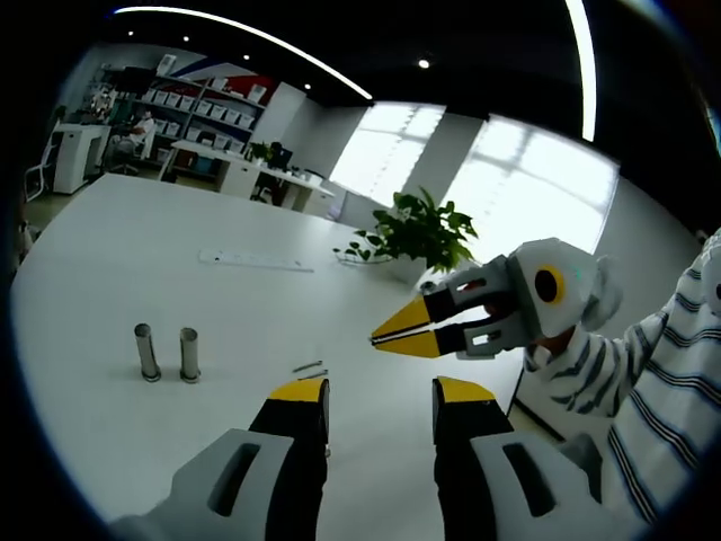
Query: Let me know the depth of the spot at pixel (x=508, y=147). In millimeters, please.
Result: About 2161 mm.
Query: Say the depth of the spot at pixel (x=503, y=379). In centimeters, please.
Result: About 55 cm.
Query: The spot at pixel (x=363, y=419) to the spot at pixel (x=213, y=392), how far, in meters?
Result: About 0.19 m.
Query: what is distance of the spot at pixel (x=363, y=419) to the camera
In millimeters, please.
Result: About 268 mm.
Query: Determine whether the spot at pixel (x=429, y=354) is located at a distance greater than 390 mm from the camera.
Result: No.
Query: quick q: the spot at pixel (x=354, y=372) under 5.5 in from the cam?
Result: No.
